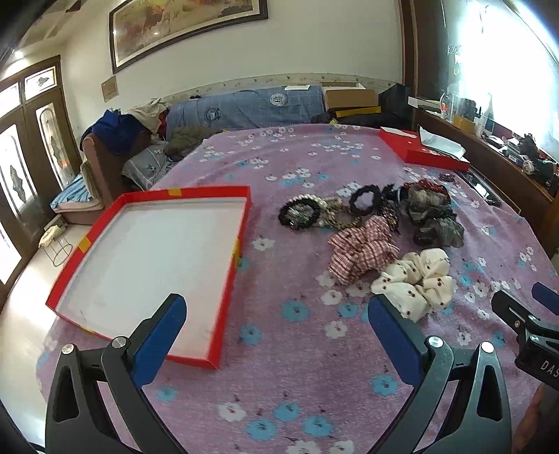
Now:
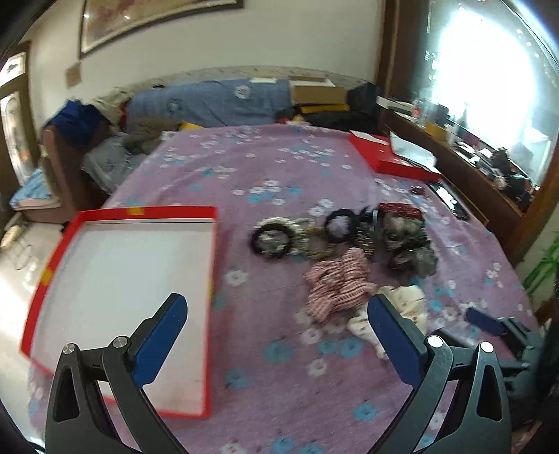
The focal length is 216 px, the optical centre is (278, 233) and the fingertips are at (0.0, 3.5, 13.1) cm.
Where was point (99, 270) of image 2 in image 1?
[133, 240]
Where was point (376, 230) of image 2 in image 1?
[400, 205]
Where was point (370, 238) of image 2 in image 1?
[394, 210]
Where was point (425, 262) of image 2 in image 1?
[449, 229]
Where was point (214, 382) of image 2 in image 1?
[228, 335]
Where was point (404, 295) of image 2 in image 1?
[427, 256]
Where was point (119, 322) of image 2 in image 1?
[144, 287]
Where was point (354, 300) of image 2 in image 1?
[376, 260]
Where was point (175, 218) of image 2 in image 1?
[211, 197]
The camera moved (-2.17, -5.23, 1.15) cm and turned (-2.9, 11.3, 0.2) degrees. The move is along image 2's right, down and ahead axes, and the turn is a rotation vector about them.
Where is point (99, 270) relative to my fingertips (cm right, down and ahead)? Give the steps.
Match in image 1: (133, 240)
Lens distortion: too large to triangulate
Depth by eye ≈ 21.4 cm
Right of the camera ≈ -24.3 cm
Down from the camera ≈ 5.0 cm
From the fingertips = (right, down, depth) − fingertips = (-24.3, 5.0, 21.4) − (0.0, 3.5, 13.1) = (-24.3, 1.5, 8.3) cm
Between the fingers? no
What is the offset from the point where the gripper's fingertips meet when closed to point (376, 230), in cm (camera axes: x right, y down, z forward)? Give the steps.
Match in image 1: (400, 205)
Lens distortion: too large to triangulate
Depth by eye ≈ 27.6 cm
Right of the camera ≈ 13.6 cm
Down from the camera ≈ -0.5 cm
From the fingertips = (right, down, depth) − fingertips = (13.6, -0.5, 27.6) − (0.0, 3.5, 13.1) = (13.6, -4.0, 14.5) cm
Between the fingers? no
